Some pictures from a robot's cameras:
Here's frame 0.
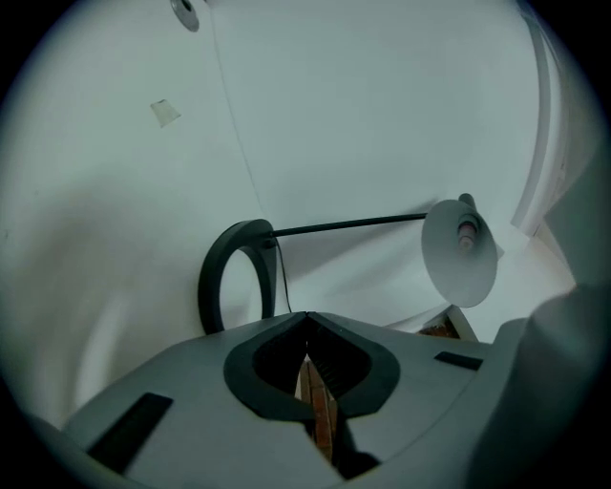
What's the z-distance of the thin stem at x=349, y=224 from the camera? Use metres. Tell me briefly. The thin stem at x=349, y=224 sits about 0.226m away.
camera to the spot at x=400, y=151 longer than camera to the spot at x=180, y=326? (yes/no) yes
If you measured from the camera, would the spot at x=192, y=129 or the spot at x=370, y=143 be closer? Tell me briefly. The spot at x=192, y=129.
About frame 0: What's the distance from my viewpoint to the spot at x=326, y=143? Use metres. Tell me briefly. Maybe 0.214m.
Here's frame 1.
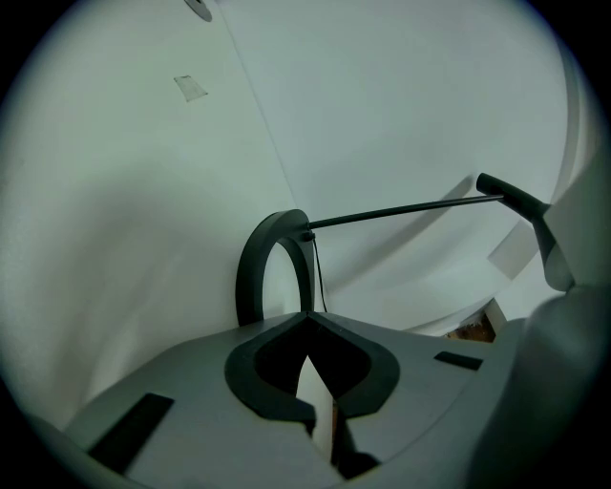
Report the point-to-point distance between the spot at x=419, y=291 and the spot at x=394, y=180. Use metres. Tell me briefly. Close to 0.369m.
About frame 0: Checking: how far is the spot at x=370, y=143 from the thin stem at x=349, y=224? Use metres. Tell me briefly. I get 0.156m.
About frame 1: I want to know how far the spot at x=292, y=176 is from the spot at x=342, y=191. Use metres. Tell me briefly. My estimate is 0.092m.
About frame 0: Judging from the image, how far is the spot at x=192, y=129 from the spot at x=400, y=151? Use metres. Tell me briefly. They're about 0.332m apart.
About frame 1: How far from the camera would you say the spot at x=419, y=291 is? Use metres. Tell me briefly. Maybe 0.375m.
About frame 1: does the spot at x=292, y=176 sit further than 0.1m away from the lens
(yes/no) yes
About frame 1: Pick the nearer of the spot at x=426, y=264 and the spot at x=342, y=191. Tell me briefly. The spot at x=342, y=191 is in front.
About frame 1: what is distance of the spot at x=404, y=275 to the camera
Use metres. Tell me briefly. 0.375m from the camera.
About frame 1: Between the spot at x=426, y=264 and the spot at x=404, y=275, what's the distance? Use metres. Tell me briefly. It comes to 0.077m.
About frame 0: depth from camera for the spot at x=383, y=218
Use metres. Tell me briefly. Depth: 0.225m.
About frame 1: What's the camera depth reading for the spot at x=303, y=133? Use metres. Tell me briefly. The depth is 0.188m.
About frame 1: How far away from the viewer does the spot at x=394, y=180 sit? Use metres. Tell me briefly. Approximately 0.227m.
